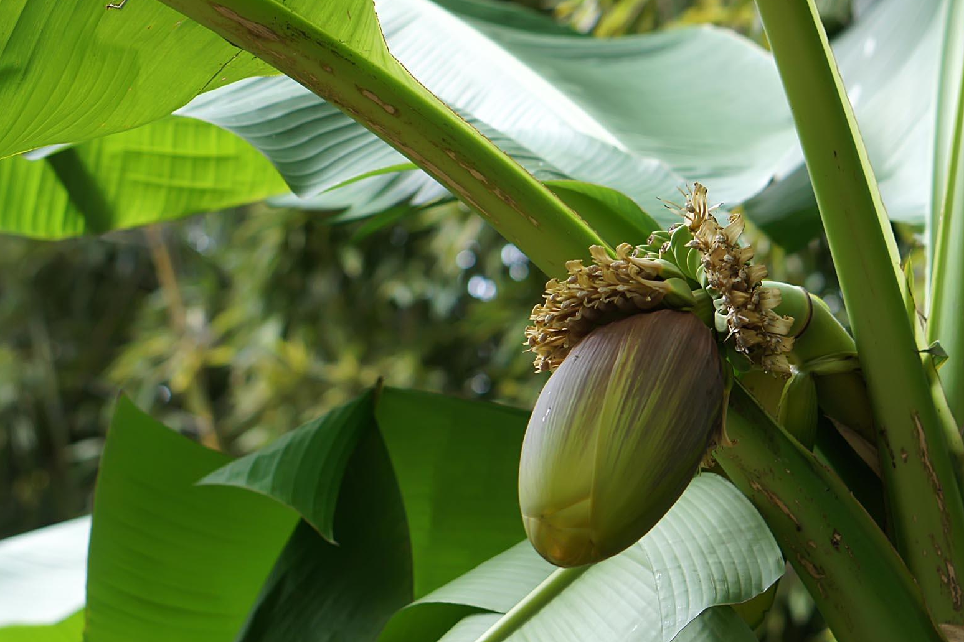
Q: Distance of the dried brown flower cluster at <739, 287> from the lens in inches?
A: 33.6
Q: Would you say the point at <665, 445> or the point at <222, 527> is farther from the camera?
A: point at <222, 527>
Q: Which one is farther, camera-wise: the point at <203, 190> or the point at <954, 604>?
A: point at <203, 190>
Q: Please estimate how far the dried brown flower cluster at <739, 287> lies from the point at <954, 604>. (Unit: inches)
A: 11.7
